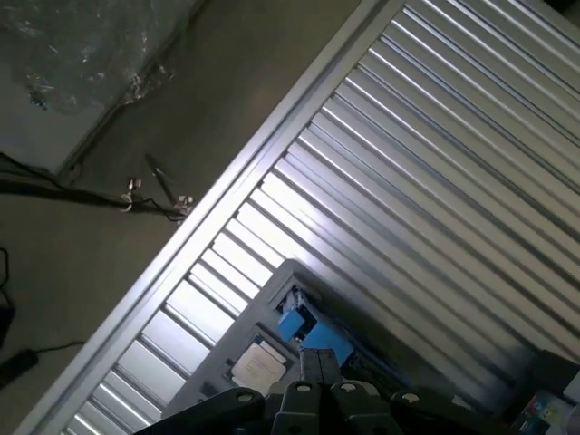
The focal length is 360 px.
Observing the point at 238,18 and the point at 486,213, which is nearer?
the point at 486,213

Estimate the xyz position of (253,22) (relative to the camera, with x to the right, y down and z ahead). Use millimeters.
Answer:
(-126, -695, 1233)

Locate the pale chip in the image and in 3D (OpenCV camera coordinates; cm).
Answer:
[257,364], at (-3.0, 13.5, 33.5)

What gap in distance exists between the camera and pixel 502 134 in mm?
365

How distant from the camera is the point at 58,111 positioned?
1.101 meters

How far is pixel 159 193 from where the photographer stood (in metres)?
1.192

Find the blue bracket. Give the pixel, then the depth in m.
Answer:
(303, 329), 0.204 m

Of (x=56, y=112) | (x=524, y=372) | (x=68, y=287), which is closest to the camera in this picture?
(x=524, y=372)

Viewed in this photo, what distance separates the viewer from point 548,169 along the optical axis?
36.1 centimetres

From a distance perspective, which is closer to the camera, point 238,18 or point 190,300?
point 190,300

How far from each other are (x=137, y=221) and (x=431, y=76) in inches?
41.91

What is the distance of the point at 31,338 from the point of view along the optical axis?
1173 mm

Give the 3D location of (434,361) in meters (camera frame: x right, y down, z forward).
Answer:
(0.145, 0.139, 0.354)

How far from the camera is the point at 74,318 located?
1.173 meters

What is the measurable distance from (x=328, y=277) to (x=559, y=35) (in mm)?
350

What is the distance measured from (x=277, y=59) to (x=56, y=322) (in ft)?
3.795

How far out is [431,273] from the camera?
358 millimetres

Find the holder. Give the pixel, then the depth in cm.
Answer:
(226,359), 34.9 cm

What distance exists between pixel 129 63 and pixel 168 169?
335 mm

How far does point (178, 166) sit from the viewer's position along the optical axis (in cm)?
119.6
